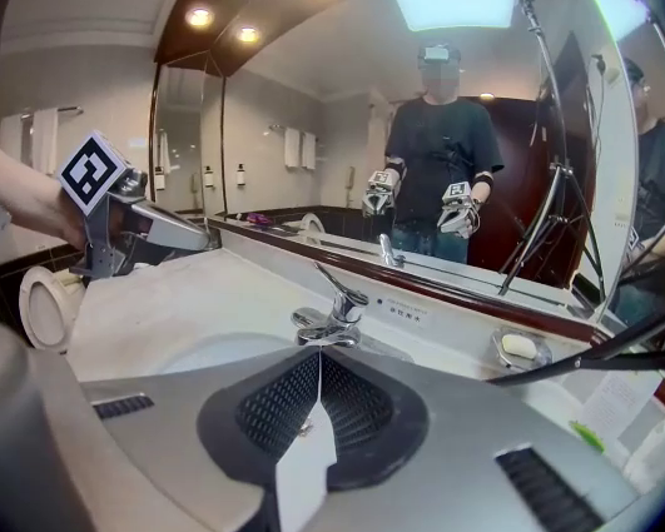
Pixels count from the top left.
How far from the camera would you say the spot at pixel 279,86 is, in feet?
4.1
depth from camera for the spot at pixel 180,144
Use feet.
3.3
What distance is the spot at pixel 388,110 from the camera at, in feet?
4.7
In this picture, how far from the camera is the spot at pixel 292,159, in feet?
5.1
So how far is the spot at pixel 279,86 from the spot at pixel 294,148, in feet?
2.0
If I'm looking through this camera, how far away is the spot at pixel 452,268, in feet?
2.4
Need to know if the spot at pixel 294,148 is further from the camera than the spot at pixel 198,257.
Yes.
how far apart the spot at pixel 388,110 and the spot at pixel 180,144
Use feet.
6.1
